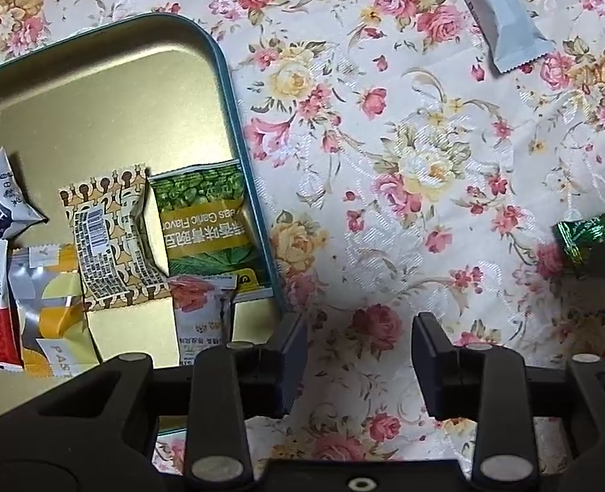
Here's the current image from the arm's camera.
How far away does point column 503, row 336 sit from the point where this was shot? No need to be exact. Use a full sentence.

The camera is separated from point column 503, row 336 by 25 cm.

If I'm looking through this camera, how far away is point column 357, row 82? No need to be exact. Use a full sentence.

The distance between the lens and point column 357, row 82 is 25 cm.

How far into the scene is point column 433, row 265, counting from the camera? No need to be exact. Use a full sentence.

The camera depth at point column 433, row 265 is 25 cm.

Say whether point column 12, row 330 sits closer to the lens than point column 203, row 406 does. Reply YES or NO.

NO.

